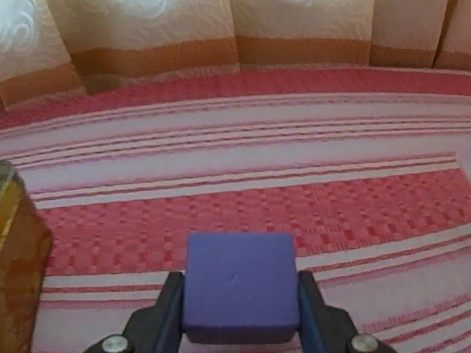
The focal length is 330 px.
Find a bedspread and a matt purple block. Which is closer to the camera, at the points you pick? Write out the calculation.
Bedspread: at (340, 159), depth: about 21.9 cm
Matt purple block: at (241, 277), depth: about 10.7 cm
Comparison: 10.7 < 21.9
Closer to the camera: matt purple block
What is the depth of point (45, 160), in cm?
22.6
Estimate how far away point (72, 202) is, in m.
0.193
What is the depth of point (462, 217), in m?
0.178
